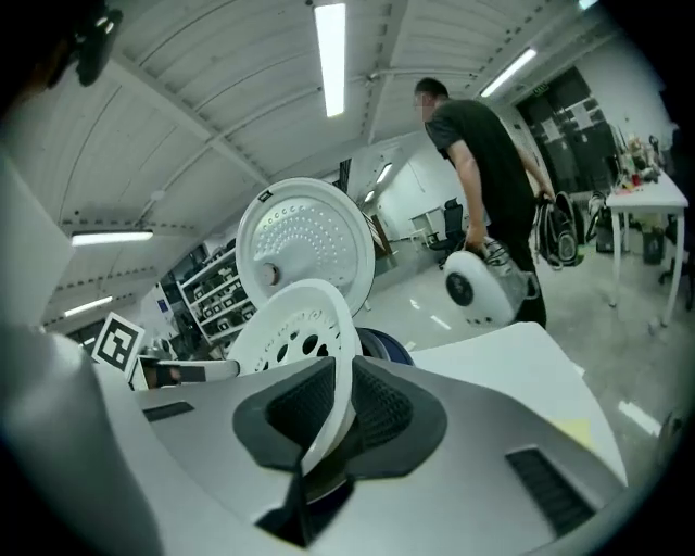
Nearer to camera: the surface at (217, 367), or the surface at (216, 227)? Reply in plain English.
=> For the surface at (217, 367) versus the surface at (216, 227), closer to the camera is the surface at (217, 367).
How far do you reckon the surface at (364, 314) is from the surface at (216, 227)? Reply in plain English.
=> The surface at (216, 227) lies at a distance from the surface at (364, 314) of about 11.2 ft.
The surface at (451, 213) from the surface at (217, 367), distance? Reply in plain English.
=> The actual distance between the surface at (451, 213) and the surface at (217, 367) is close to 10.8 ft.
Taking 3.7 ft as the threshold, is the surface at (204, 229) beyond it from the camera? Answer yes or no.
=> yes
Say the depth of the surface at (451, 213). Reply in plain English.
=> The distance between the lens and the surface at (451, 213) is 8.2 ft.
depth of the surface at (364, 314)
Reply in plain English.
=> From the viewpoint of this photo, the surface at (364, 314) is 8.2 ft away.
